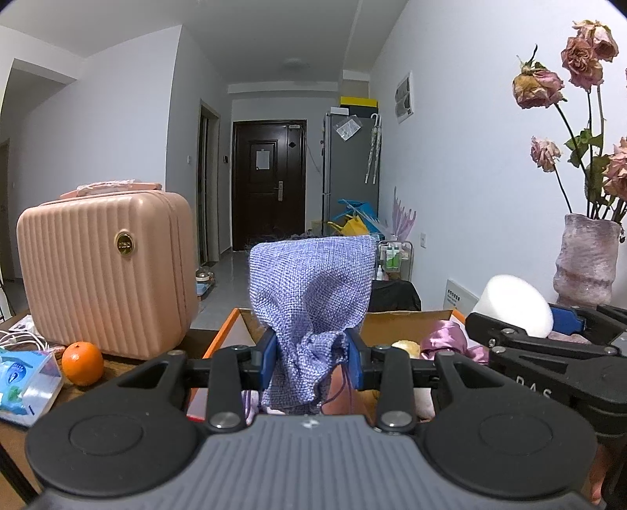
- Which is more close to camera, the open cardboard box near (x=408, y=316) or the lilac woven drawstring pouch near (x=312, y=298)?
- The nearer to the camera, of the open cardboard box near (x=408, y=316) and the lilac woven drawstring pouch near (x=312, y=298), is the lilac woven drawstring pouch.
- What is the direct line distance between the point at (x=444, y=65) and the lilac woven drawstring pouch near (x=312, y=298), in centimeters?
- Going straight from the point at (x=444, y=65) to the lilac woven drawstring pouch near (x=312, y=298) covers 167.2 cm.
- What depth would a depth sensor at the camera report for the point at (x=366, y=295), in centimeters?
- The distance between the camera and the point at (x=366, y=295) comes out to 17.2 cm.
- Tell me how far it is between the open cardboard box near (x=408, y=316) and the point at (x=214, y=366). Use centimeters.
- As the crow flies, the open cardboard box near (x=408, y=316) to the point at (x=214, y=366) is 36.5 cm.
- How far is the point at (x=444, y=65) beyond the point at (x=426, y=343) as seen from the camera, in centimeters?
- Relative to the camera, the point at (x=444, y=65) is deeper than the point at (x=426, y=343) by 91.0 cm.
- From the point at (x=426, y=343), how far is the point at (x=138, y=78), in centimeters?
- The distance from the point at (x=426, y=343) to the point at (x=138, y=78) is 311.0 cm.
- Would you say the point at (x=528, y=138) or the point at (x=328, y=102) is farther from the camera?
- Of the point at (x=528, y=138) and the point at (x=328, y=102), the more remote from the camera is the point at (x=328, y=102).
